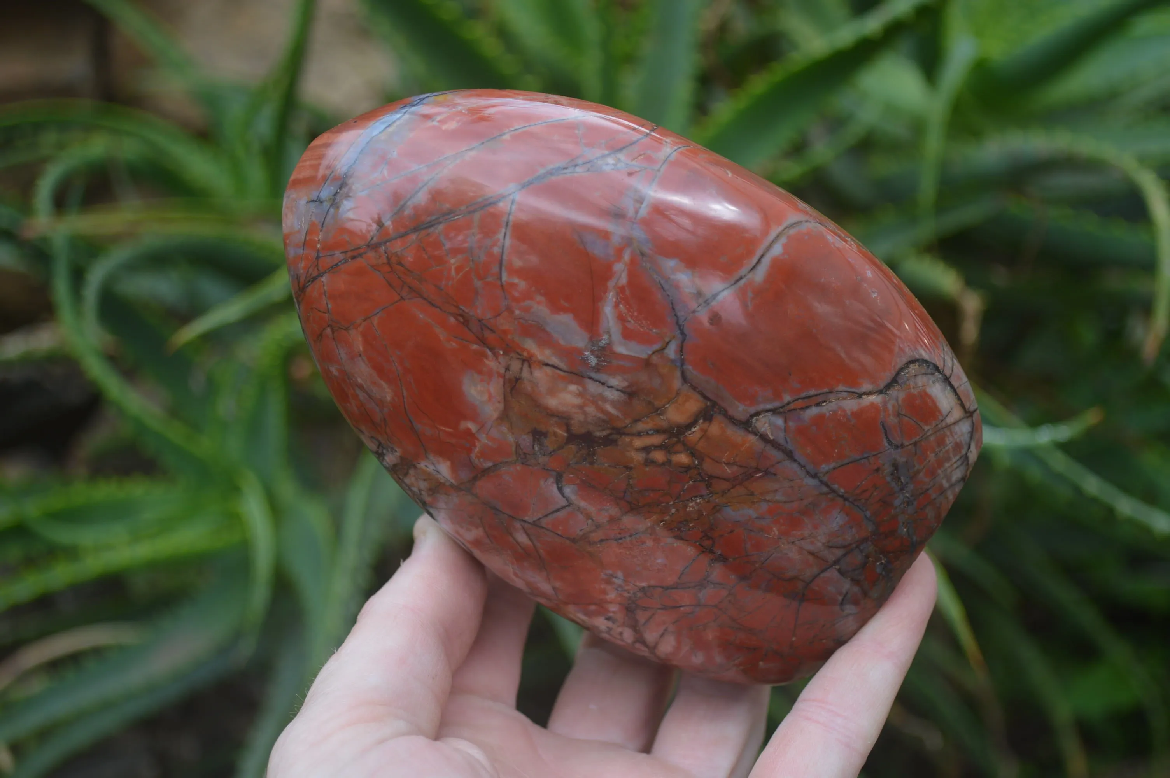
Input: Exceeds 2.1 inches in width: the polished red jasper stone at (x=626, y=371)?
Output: Yes.
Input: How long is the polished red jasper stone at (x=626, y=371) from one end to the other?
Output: 15.0 centimeters.
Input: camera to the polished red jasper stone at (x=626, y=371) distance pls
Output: 22.6 centimeters.
